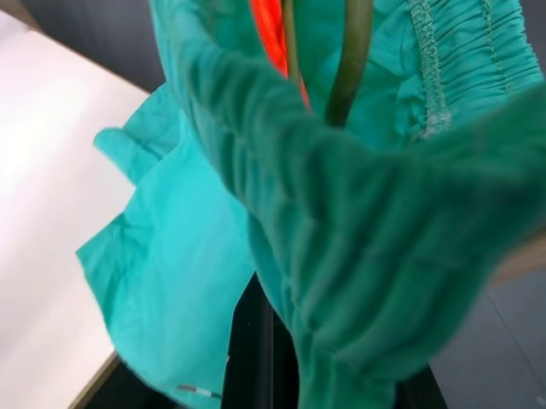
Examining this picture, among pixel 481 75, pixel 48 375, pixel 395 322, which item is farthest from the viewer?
pixel 48 375

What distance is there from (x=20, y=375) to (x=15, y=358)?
14mm

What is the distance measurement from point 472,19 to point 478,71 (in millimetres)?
29

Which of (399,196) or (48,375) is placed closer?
(399,196)

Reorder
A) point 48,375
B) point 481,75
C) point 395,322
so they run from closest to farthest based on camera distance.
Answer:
point 395,322
point 481,75
point 48,375

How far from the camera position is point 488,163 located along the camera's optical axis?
0.078 metres

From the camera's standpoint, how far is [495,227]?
0.077m

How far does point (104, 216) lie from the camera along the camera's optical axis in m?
0.306

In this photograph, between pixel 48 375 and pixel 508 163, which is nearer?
pixel 508 163

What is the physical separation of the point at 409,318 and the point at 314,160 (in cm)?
3.8

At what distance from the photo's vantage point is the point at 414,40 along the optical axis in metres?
0.139

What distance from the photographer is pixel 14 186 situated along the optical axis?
331 millimetres

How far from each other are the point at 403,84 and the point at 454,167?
70 mm

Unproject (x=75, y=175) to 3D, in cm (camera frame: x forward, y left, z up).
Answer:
(32.9, 19.2, 2.9)

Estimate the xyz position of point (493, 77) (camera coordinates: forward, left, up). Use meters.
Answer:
(0.120, -0.080, 0.046)

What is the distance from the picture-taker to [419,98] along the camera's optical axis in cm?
13.0

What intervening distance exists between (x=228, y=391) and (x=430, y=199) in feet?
0.186

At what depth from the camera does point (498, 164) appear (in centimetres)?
7.7

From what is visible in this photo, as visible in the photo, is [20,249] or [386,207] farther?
[20,249]

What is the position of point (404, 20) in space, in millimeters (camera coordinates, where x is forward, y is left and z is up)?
(147, -59, 81)

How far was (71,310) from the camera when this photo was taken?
269 millimetres

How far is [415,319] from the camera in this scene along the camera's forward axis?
66 mm

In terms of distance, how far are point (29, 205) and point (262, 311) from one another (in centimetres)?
34.2
